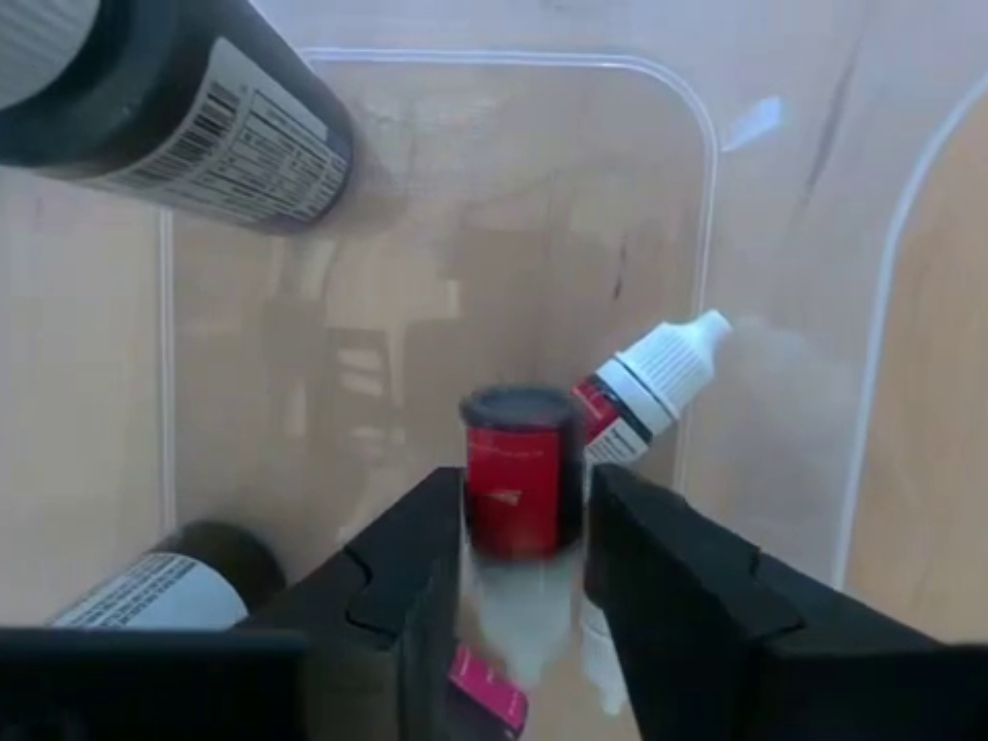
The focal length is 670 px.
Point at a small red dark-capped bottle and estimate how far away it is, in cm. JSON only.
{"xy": [519, 478], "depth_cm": 9.7}
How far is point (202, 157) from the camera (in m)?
0.08
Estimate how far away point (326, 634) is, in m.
0.06
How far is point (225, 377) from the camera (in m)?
0.16
